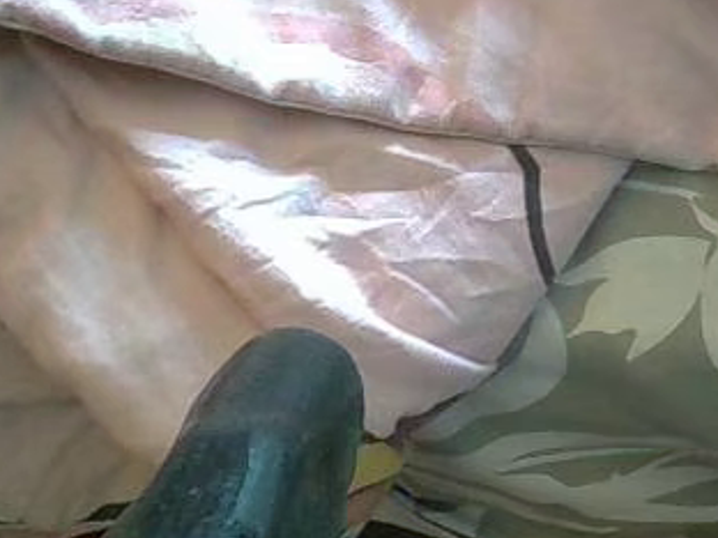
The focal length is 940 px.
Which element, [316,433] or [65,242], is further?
[65,242]

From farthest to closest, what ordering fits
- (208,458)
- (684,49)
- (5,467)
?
(5,467)
(684,49)
(208,458)

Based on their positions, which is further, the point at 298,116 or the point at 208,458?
the point at 298,116

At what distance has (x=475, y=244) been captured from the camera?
0.777 feet

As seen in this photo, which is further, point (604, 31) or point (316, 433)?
point (604, 31)

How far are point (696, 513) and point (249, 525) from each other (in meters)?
0.306

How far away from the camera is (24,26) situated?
221 mm

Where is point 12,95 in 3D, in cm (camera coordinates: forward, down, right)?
(23.5, -4.0, -8.0)

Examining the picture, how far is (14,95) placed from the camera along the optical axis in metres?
0.235

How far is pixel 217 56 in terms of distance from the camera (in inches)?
9.03

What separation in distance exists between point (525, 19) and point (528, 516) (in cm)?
19.7

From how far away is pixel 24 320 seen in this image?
0.237 metres

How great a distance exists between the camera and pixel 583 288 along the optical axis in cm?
25.4

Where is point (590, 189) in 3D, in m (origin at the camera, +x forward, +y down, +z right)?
(0.241, -0.021, 0.061)

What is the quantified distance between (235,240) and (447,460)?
0.127 meters

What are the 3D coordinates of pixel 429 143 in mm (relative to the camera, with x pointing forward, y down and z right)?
(235, -31, 18)

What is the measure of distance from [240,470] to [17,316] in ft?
0.603

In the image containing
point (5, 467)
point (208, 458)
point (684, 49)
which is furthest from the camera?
point (5, 467)

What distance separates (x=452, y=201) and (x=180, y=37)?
0.245ft

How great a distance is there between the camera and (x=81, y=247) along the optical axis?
0.235 metres

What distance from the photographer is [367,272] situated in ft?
0.762

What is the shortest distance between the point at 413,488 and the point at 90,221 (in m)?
0.172

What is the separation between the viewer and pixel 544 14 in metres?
0.231
